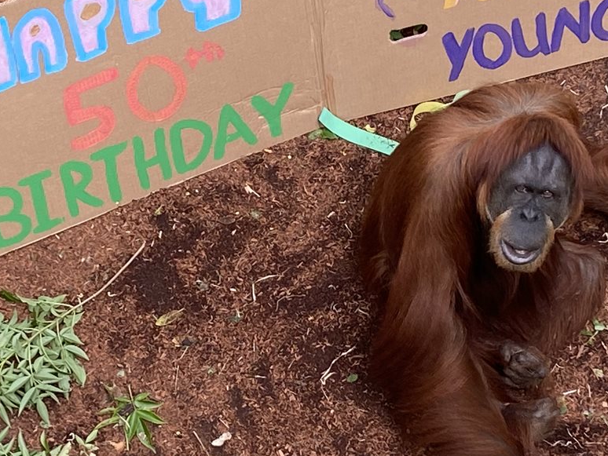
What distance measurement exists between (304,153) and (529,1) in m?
0.95

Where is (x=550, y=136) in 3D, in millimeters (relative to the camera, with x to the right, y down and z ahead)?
(678, -250, 3200)

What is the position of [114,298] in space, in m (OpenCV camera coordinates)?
(-0.61, 0.23, 3.60)

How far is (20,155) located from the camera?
343 centimetres

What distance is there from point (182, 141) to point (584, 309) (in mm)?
1406

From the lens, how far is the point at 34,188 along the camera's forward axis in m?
3.53

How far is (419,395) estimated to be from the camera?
10.8ft

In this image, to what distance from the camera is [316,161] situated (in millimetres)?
3974

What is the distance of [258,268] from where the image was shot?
3.73 m

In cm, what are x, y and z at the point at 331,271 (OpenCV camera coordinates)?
(9, 15, 376)

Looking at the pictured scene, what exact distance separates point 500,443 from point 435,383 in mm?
255

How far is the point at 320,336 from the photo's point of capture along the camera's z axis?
11.9 feet

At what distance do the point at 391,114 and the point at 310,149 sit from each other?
0.34m

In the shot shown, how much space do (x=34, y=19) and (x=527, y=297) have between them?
5.64ft

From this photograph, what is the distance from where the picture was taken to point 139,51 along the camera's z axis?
3482 millimetres

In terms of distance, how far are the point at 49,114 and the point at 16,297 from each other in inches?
23.0

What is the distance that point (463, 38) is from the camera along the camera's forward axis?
160 inches

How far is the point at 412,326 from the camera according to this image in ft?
10.6
